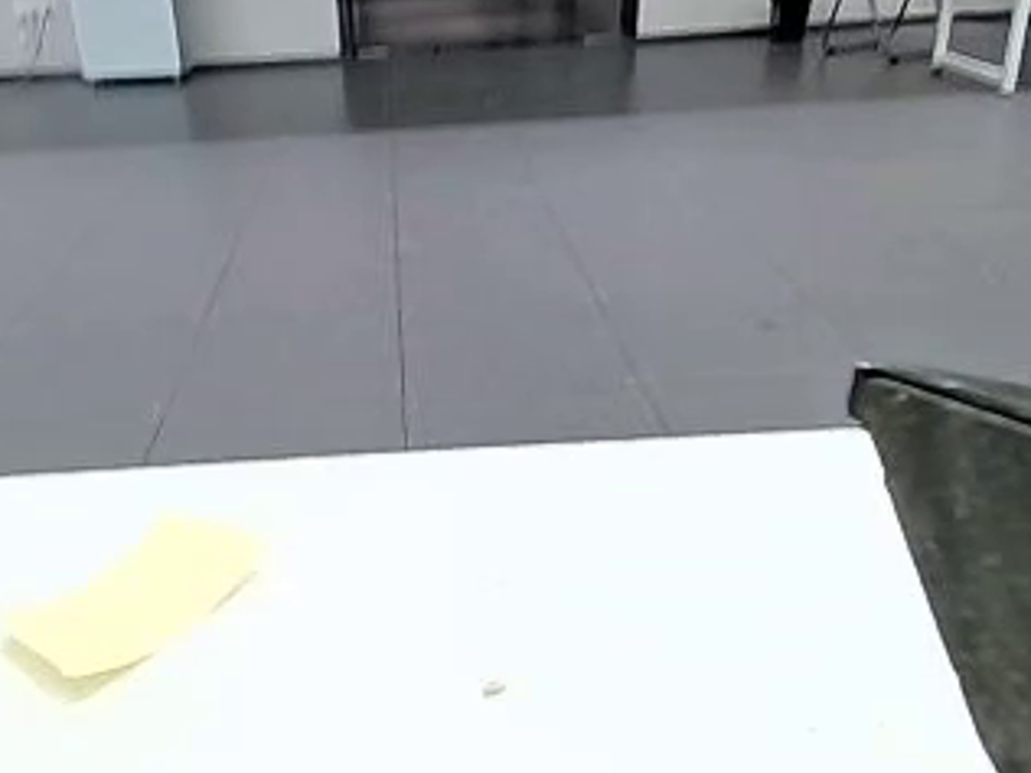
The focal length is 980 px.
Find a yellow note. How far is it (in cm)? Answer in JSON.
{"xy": [187, 565], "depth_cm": 35.7}
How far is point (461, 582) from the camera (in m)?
0.344
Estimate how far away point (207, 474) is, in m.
0.417
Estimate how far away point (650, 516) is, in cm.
37.3
